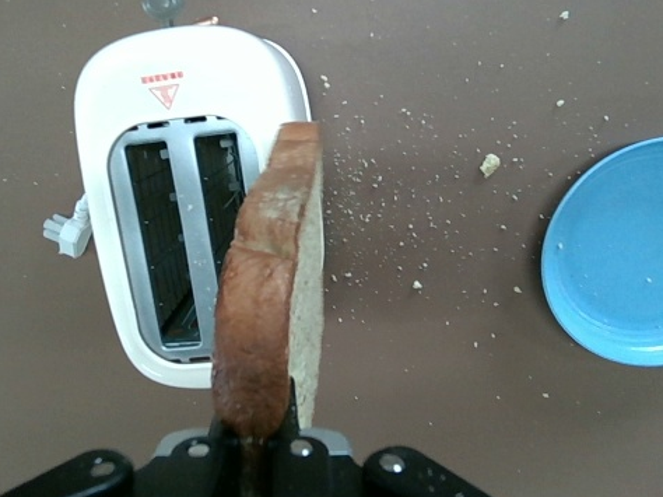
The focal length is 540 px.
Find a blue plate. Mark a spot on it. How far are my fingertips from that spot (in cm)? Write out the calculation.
Where the fingertips would meet: pixel (260, 407), depth ~ 16.4 cm
Blue plate: pixel (646, 254), depth ~ 46.2 cm
Forward = object depth - fingertip depth = 46.2 - 16.4 = 29.8 cm
Right of the fingertips ~ 31.3 cm
Down from the fingertips ~ -1.8 cm
Distance = sqrt(forward**2 + right**2 + down**2) = sqrt(29.8**2 + 31.3**2 + (-1.8)**2) = 43.3 cm
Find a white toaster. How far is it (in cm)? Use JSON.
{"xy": [171, 91], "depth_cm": 30.1}
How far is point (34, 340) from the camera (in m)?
0.524
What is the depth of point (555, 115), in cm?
44.8
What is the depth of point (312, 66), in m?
0.453
